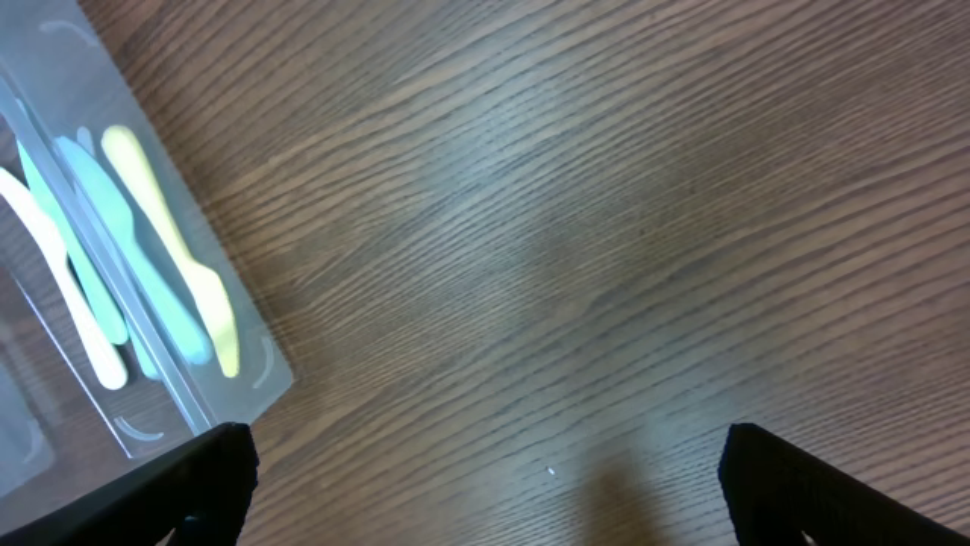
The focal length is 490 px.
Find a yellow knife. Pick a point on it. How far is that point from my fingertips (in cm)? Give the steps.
Where the fingertips would meet: at (479, 451), depth ≈ 9.5 cm
Yellow knife: at (118, 141), depth ≈ 30.6 cm
Ahead = object depth - fingertip depth = 30.6 - 9.5 = 21.1 cm
Right of the fingertips ≈ -22.7 cm
Down from the fingertips ≈ -11.6 cm
Straight-line distance = √(ahead² + right² + down²) = √(21.1² + (-22.7)² + (-11.6)²) = 33.1 cm
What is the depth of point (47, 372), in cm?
36.8
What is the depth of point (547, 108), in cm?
27.5
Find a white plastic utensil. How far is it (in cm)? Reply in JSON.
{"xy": [102, 355], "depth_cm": 34.5}
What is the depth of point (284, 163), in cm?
30.7
